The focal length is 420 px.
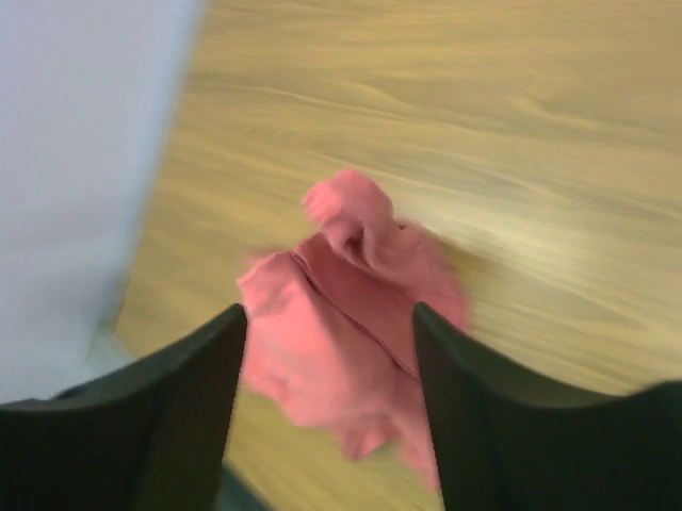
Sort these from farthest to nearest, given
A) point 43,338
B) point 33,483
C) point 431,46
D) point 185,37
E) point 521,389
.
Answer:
point 43,338 → point 185,37 → point 431,46 → point 521,389 → point 33,483

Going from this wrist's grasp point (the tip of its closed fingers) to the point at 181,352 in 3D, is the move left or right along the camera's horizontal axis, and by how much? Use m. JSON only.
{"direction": "left", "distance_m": 0.033}

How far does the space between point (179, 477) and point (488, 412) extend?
0.213 ft

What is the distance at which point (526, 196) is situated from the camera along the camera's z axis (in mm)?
316

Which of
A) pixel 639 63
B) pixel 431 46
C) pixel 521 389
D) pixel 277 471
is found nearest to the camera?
pixel 521 389

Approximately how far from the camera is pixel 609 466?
4.3 cm

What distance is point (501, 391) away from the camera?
0.073m

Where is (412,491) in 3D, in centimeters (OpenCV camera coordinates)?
(5.8, 19.4, 34.8)

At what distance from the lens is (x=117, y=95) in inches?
25.81

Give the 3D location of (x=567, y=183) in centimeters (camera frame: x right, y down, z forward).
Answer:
(16.2, -5.4, 30.2)

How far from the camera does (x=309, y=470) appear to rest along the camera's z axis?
408mm

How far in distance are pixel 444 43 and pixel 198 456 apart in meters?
0.376

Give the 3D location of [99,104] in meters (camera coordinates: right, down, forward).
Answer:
(-0.375, -0.237, 0.641)

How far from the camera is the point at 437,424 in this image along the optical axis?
110 mm

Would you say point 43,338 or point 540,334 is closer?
point 540,334

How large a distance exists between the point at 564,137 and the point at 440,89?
0.112 metres

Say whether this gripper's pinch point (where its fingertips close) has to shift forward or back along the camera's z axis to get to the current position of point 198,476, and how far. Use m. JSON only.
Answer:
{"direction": "back", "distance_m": 0.050}

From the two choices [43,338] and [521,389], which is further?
[43,338]

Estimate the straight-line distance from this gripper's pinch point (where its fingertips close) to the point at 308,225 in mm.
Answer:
288

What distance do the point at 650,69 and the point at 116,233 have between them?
712 mm

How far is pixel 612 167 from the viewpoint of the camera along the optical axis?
28.7 centimetres

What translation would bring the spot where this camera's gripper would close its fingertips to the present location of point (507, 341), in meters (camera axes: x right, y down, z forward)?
(0.129, 0.043, 0.167)

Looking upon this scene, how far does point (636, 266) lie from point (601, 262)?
0.066 feet

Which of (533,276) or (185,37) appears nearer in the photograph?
(533,276)

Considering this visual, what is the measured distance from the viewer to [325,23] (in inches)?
17.41

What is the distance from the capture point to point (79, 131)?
63.2 centimetres

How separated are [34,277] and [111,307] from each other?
132 millimetres
